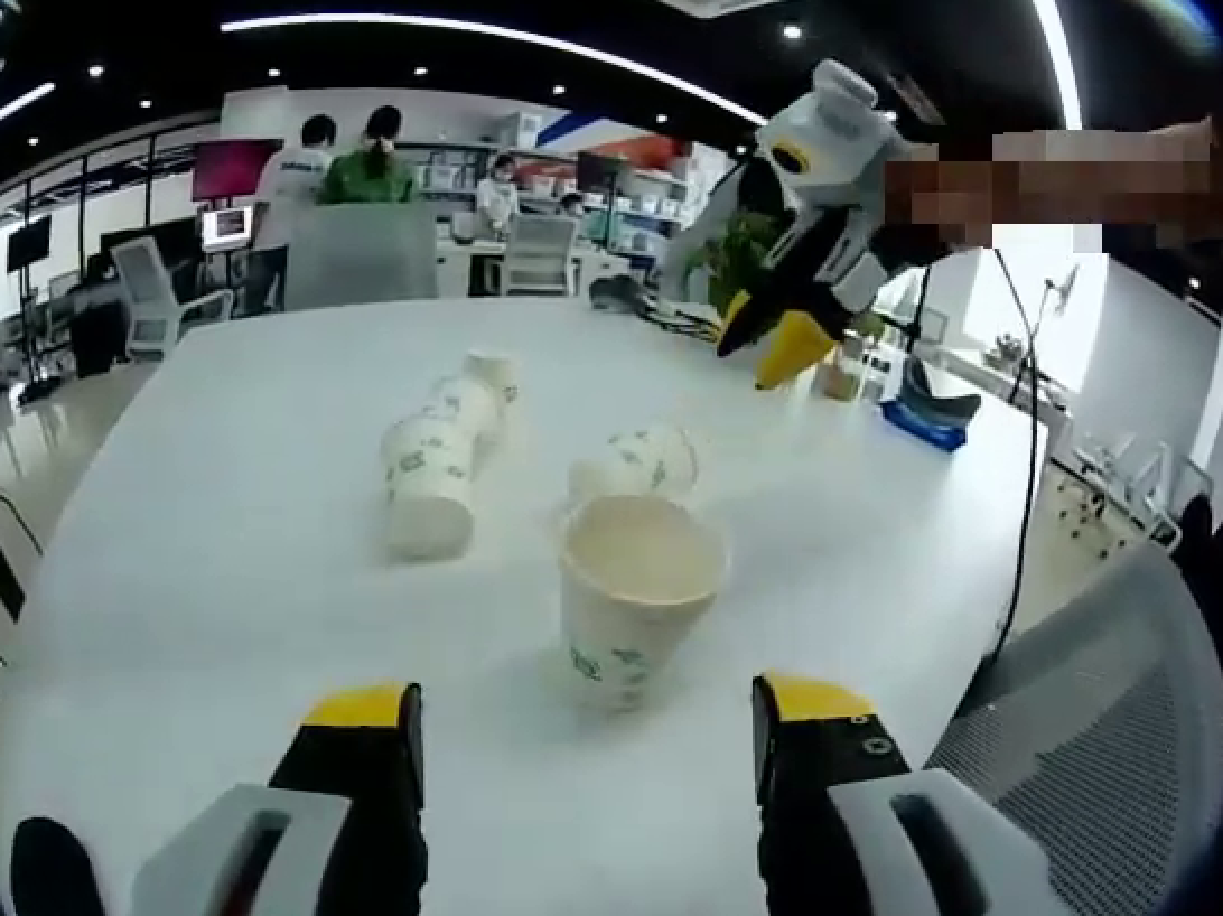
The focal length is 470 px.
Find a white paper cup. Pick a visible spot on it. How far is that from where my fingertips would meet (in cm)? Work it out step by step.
Where the fingertips would meet: at (577, 649), depth ≈ 12.4 cm
White paper cup: at (431, 478), depth ≈ 28.6 cm
Ahead = object depth - fingertip depth = 28.6 - 12.4 = 16.2 cm
Right of the fingertips ≈ -9.5 cm
Down from the fingertips ≈ -4.4 cm
Straight-line distance = sqrt(ahead^2 + right^2 + down^2) = sqrt(16.2^2 + (-9.5)^2 + (-4.4)^2) = 19.3 cm
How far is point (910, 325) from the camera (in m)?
1.731
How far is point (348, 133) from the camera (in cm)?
321.1
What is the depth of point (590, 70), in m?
3.652
